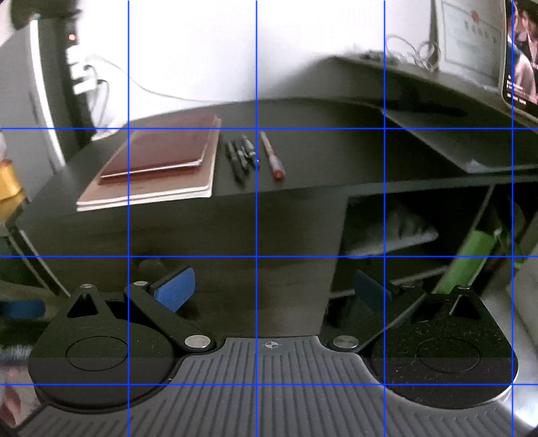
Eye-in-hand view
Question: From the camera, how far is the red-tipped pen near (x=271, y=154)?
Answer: 13.4 inches

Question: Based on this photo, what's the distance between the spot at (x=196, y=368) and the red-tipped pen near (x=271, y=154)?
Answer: 12.4 inches

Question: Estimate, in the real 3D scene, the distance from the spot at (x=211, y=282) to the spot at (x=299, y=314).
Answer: 8.2 inches

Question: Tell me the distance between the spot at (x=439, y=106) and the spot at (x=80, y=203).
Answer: 31.5 inches

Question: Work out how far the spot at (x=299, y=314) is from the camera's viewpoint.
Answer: 19.5 inches

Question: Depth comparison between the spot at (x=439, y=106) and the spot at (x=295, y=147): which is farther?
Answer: the spot at (x=439, y=106)

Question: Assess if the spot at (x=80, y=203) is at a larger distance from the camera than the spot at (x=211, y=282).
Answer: no

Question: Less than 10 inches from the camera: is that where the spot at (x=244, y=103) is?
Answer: no

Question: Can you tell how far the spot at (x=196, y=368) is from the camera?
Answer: 1.9 inches

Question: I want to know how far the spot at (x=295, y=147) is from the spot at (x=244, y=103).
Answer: 13.0 inches

